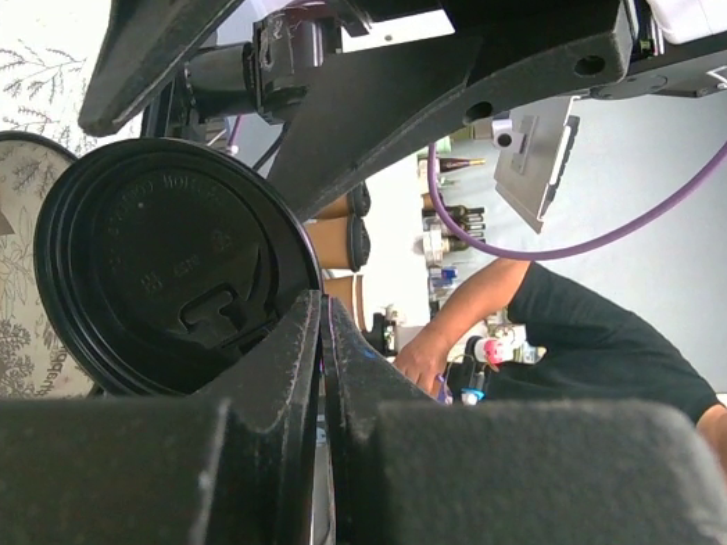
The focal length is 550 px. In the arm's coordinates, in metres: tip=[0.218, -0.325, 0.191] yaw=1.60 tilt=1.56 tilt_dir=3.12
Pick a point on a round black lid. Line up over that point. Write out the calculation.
Round black lid: pixel (174, 260)
Going straight down, the gripper lands at: (75, 329)
Error right in the picture ~ -0.004 m
Error up in the picture ~ 0.018 m
Picture right, in the arm's axes = (cos(yaw), sin(yaw)) = (cos(1.60), sin(1.60)) = (-0.029, 1.000)
Picture up, in the arm's axes = (-sin(yaw), cos(yaw)) = (-1.000, -0.029)
Move = error right * picture right + error up * picture up = -0.004 * (-0.029, 1.000) + 0.018 * (-1.000, -0.029) = (-0.018, -0.005) m
New position = tip + move = (0.218, -0.325) + (-0.018, -0.005) = (0.200, -0.330) m
Distance to move = sqrt((-0.018)**2 + (-0.005)**2) = 0.019 m
Lined up to begin with (within 0.02 m)? 0.019 < 0.02, so yes
